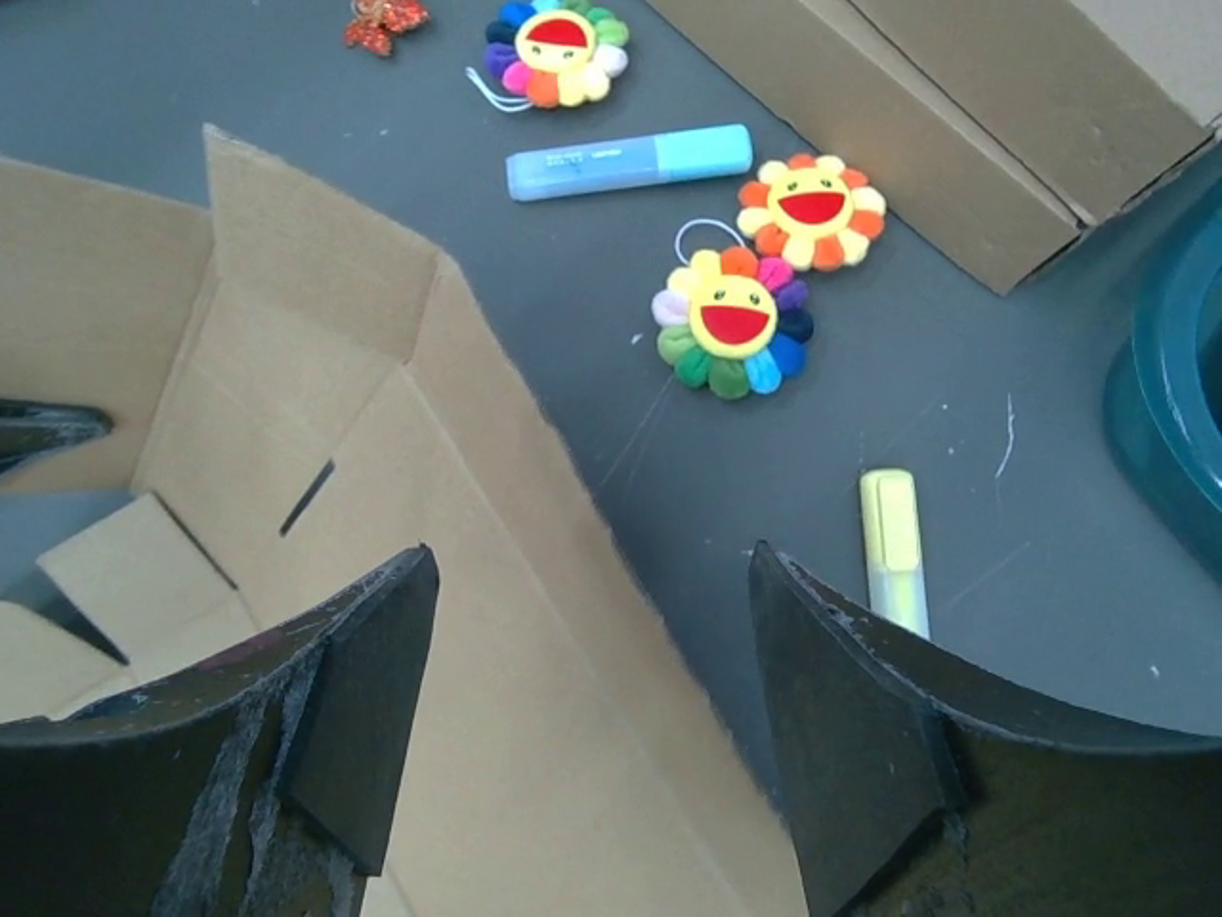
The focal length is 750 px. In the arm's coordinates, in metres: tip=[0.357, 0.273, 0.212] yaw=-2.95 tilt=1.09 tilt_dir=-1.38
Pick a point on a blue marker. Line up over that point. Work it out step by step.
Blue marker: pixel (697, 153)
Going straight down, the gripper lands at: (593, 579)
Offset right in the picture ≈ 0.048 m
Offset up in the picture ≈ 0.209 m
Picture right, in the arm's axes = (cos(yaw), sin(yaw)) = (cos(-2.95), sin(-2.95)) = (-0.982, -0.190)
Picture up, in the arm's axes = (-sin(yaw), cos(yaw)) = (0.190, -0.982)
Move = offset right × picture right + offset up × picture up = 0.048 × (-0.982, -0.190) + 0.209 × (0.190, -0.982) = (-0.007, -0.214) m
New position = tip + move = (0.357, 0.273) + (-0.007, -0.214) = (0.350, 0.059) m
Distance to move = √((-0.007)² + (-0.214)²) = 0.214 m
Lined up before moving (within 0.02 m)? 0.214 ≥ 0.02, so no
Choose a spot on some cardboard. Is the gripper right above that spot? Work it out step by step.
Cardboard: pixel (298, 371)
Going straight down, the gripper lands at: (593, 579)
Offset right in the picture ≈ -0.097 m
Offset up in the picture ≈ 0.069 m
Picture right, in the arm's axes = (cos(yaw), sin(yaw)) = (cos(-2.95), sin(-2.95)) = (-0.982, -0.190)
Picture up, in the arm's axes = (-sin(yaw), cos(yaw)) = (0.190, -0.982)
Move = offset right × picture right + offset up × picture up = -0.097 × (-0.982, -0.190) + 0.069 × (0.190, -0.982) = (0.108, -0.049) m
New position = tip + move = (0.357, 0.273) + (0.108, -0.049) = (0.465, 0.224) m
Distance to move = √(0.108² + (-0.049)²) = 0.119 m
Lined up (within 0.02 m)? 0.119 ≥ 0.02, so no
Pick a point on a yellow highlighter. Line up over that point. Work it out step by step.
Yellow highlighter: pixel (888, 488)
Going straight down, the gripper lands at: (593, 579)
Offset right in the picture ≈ 0.129 m
Offset up in the picture ≈ 0.049 m
Picture right, in the arm's axes = (cos(yaw), sin(yaw)) = (cos(-2.95), sin(-2.95)) = (-0.982, -0.190)
Picture up, in the arm's axes = (-sin(yaw), cos(yaw)) = (0.190, -0.982)
Move = offset right × picture right + offset up × picture up = 0.129 × (-0.982, -0.190) + 0.049 × (0.190, -0.982) = (-0.117, -0.073) m
New position = tip + move = (0.357, 0.273) + (-0.117, -0.073) = (0.240, 0.200) m
Distance to move = √((-0.117)² + (-0.073)²) = 0.138 m
Lined up before moving (within 0.02 m)? 0.138 ≥ 0.02, so no
